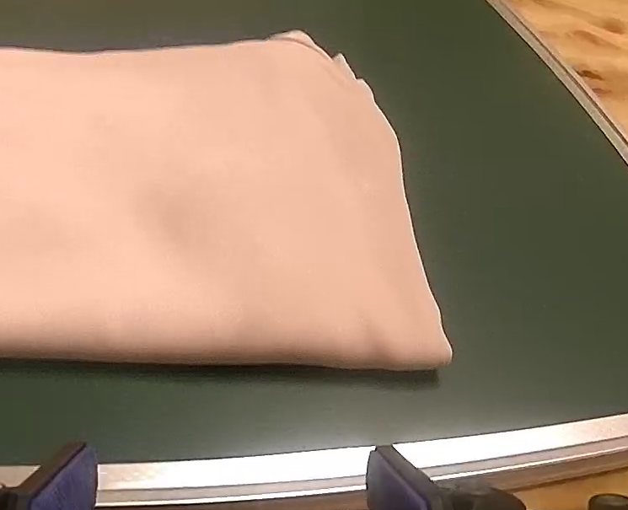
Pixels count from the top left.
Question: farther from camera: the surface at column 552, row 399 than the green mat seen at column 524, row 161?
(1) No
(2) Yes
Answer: (1) No

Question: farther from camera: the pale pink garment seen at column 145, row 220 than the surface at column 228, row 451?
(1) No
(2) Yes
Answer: (2) Yes

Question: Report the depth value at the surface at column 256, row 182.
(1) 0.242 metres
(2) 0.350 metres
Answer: (1) 0.242 metres

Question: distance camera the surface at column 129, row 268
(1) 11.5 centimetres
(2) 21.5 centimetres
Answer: (2) 21.5 centimetres

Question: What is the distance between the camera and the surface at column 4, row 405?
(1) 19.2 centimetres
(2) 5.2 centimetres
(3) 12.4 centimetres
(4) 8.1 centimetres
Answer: (1) 19.2 centimetres

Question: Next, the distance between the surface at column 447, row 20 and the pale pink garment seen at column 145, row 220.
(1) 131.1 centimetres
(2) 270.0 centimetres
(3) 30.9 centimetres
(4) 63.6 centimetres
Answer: (3) 30.9 centimetres

